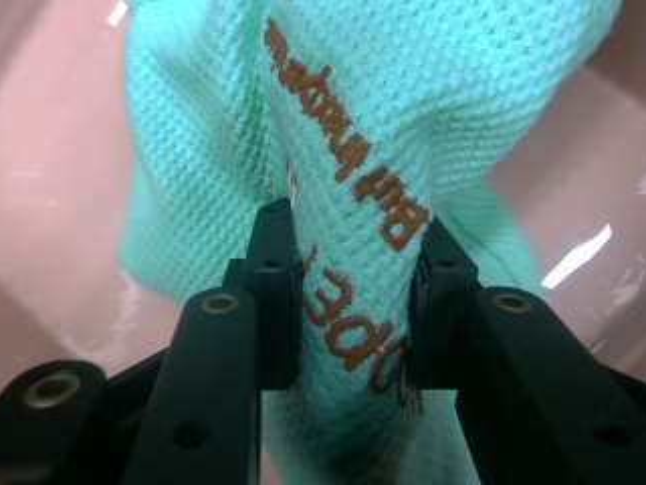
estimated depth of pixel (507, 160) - 13 cm
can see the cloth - Yes
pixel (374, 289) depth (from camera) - 8 cm
